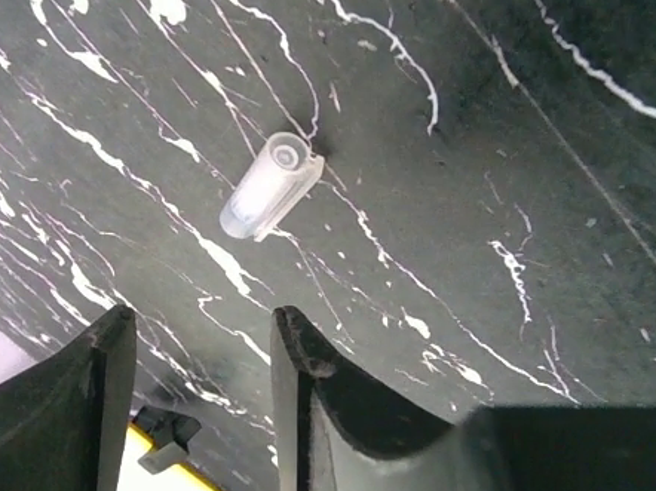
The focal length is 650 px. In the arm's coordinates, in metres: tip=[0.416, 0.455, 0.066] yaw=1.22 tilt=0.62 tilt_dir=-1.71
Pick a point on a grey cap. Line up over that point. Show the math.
Grey cap: pixel (267, 187)
Spot straight below the gripper: (281, 215)
Error right in the picture ≈ -0.003 m
Error up in the picture ≈ 0.014 m
Picture right, in the arm's axes = (cos(yaw), sin(yaw)) = (cos(1.22), sin(1.22)) = (0.344, 0.939)
Picture up, in the arm's axes = (-sin(yaw), cos(yaw)) = (-0.939, 0.344)
Move = error right · picture right + error up · picture up = -0.003 · (0.344, 0.939) + 0.014 · (-0.939, 0.344) = (-0.014, 0.002) m
New position = tip + move = (0.416, 0.455) + (-0.014, 0.002) = (0.402, 0.457) m
Length of the move = √((-0.014)² + 0.002²) = 0.014 m
Lined up to begin with (within 0.02 m)? 0.014 < 0.02, so yes
